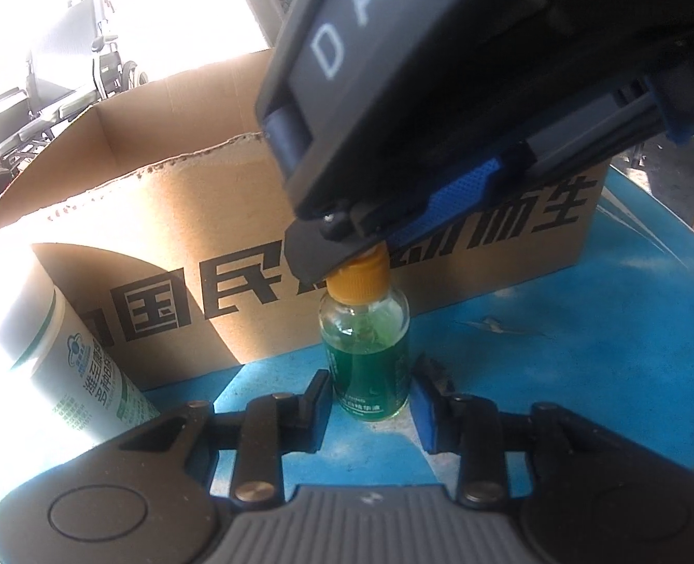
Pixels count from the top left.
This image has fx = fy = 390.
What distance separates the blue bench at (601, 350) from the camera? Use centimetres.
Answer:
18.5 centimetres
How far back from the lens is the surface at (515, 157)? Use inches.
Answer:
2.9 inches
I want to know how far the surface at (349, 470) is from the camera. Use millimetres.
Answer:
158 millimetres
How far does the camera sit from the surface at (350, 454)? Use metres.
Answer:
0.164 metres
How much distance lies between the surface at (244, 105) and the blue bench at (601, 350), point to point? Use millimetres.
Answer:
336 millimetres
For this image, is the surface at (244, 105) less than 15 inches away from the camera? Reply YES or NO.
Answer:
YES
